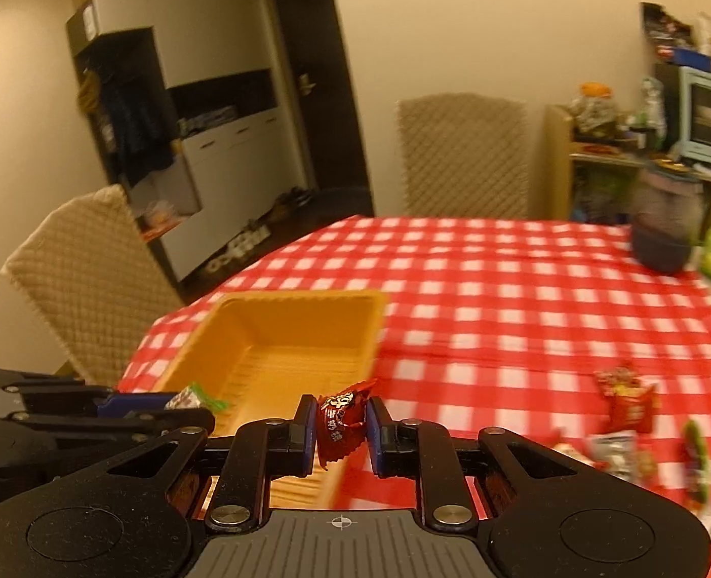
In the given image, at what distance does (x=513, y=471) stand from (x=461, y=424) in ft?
0.934

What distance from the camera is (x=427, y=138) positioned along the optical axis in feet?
3.873

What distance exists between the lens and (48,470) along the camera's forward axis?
0.085 metres

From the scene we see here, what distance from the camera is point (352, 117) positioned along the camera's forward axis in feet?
9.890

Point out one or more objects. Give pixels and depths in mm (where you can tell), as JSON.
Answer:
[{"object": "green candy", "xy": [195, 397]}, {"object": "red-wrapped candy", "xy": [340, 420], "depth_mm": 128}]

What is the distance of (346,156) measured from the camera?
3.241 m

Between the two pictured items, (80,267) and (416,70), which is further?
(416,70)

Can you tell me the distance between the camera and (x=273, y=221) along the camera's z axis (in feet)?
9.689

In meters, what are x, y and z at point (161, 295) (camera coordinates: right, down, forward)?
(-0.589, 0.012, 1.044)

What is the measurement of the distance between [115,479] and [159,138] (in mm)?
2446

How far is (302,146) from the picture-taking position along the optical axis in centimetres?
325.6

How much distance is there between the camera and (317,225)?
283.2 centimetres

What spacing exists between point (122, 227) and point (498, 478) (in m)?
1.125

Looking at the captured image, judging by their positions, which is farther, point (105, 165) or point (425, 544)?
point (105, 165)

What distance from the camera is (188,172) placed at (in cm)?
217.2

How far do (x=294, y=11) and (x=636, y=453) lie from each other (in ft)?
11.754

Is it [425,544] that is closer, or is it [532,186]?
[425,544]

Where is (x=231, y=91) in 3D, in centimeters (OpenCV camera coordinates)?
(-95.0, -156.0, 256.5)
